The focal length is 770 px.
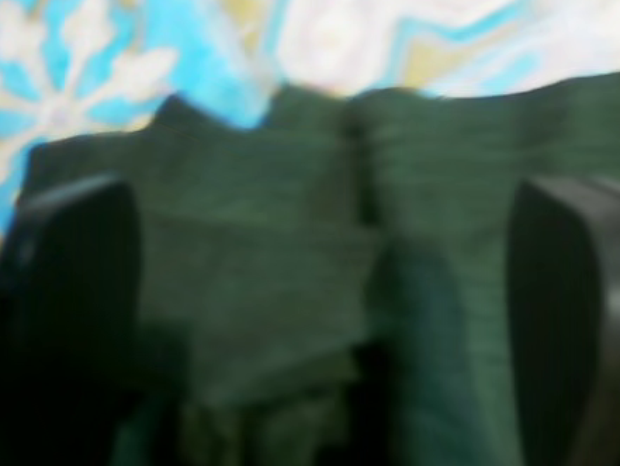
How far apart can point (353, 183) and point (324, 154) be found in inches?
0.41

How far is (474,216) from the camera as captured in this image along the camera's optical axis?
0.610ft

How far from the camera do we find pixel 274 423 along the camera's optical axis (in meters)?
0.179

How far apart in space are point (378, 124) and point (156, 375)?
81mm

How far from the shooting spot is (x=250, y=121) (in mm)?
200

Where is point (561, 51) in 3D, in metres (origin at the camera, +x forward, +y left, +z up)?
(0.205, -0.068, 0.049)

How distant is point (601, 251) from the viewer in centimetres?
7.8

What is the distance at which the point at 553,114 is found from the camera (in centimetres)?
19.8

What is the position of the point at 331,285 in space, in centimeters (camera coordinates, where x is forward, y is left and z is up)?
(16.9, -0.5, -1.2)

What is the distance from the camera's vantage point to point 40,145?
7.64 inches

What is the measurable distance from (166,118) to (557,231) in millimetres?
126

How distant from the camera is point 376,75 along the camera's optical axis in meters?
0.202

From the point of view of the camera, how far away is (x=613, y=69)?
0.673 feet

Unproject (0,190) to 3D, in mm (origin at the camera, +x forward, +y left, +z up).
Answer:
(195, 77, 10)

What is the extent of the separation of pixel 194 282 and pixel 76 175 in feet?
0.139

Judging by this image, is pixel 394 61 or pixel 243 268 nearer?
pixel 243 268

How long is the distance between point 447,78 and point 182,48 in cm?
6.9

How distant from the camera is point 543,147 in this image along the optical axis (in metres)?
0.195

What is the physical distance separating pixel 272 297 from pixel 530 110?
0.087m
